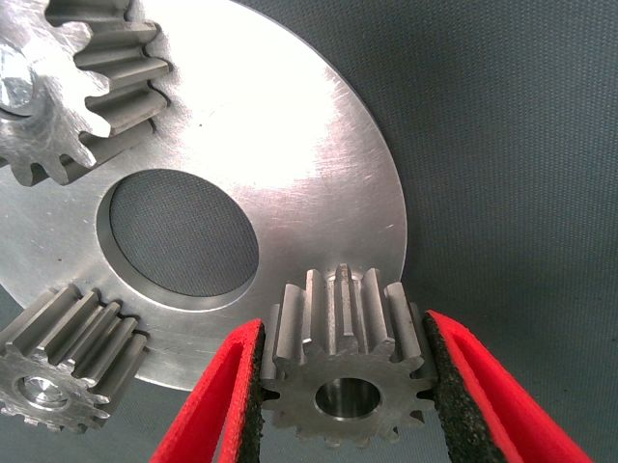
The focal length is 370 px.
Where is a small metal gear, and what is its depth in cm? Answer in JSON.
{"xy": [349, 362], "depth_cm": 7.8}
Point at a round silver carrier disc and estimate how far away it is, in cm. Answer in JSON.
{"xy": [263, 121], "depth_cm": 9.2}
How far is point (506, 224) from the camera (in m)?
0.107
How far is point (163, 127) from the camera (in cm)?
9.4
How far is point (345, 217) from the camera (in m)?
0.103
